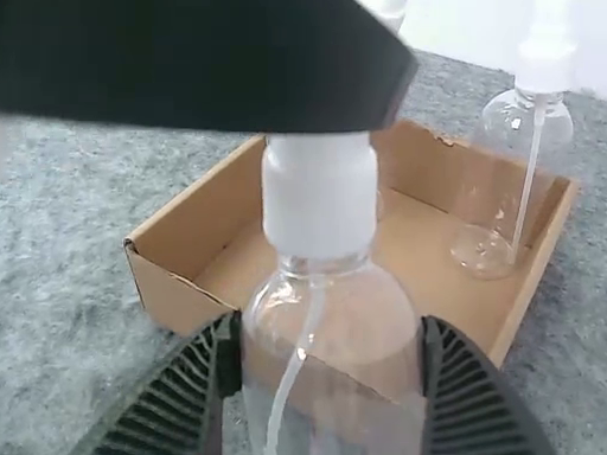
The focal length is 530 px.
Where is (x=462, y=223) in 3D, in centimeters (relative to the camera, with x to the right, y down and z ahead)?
(10.2, -0.3, 33.6)

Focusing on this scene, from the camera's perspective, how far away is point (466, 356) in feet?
0.357

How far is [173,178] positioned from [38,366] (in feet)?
0.465

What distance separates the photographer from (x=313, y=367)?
11.9 cm

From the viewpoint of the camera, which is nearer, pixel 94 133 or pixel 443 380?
pixel 443 380

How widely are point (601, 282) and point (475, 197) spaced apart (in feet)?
0.278

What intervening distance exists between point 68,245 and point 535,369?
258mm

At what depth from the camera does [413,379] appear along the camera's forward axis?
0.120 metres

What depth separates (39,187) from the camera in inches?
13.53

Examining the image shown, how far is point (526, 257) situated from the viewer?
12.64 inches

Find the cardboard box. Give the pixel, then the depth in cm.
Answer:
(183, 251), 28.3 cm

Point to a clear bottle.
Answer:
(325, 327)

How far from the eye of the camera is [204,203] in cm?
28.4

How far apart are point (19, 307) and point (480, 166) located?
0.258 meters

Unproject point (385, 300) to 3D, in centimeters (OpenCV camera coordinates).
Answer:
(1.9, 1.6, 12.0)

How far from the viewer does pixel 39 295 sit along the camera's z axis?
0.941ft

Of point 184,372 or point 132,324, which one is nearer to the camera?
point 184,372

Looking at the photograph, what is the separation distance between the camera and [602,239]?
0.320m

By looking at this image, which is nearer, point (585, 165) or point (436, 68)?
point (585, 165)
